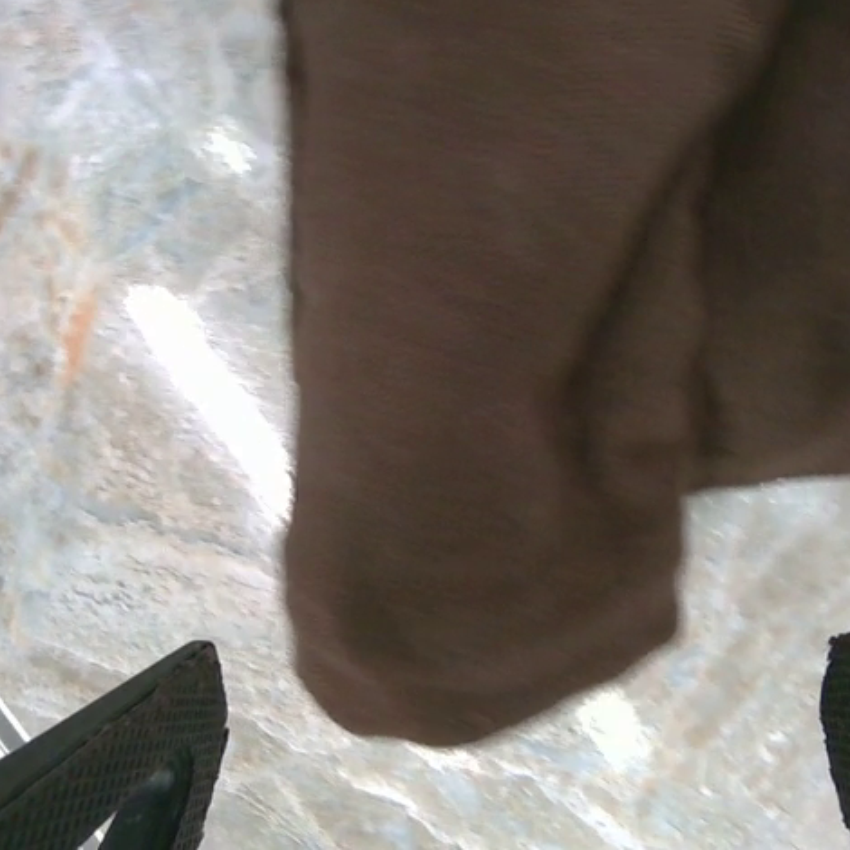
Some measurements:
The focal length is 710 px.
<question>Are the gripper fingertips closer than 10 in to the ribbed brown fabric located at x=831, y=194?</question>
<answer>yes</answer>
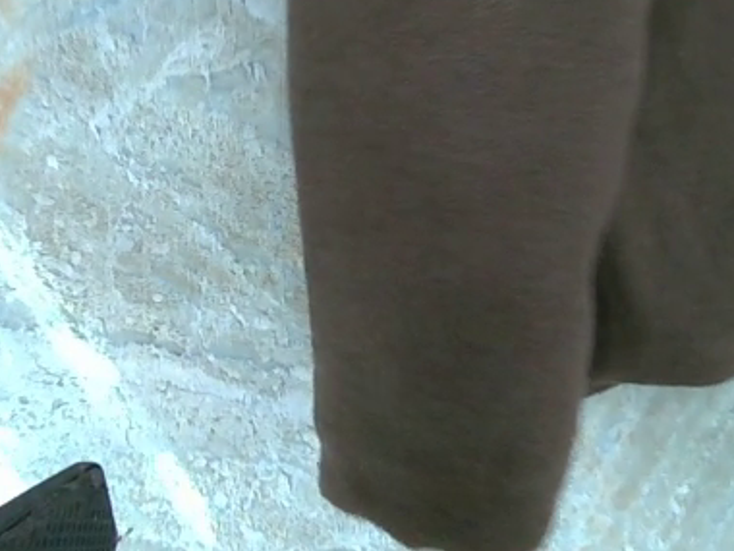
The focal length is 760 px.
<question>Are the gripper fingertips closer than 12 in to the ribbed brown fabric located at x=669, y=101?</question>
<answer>yes</answer>
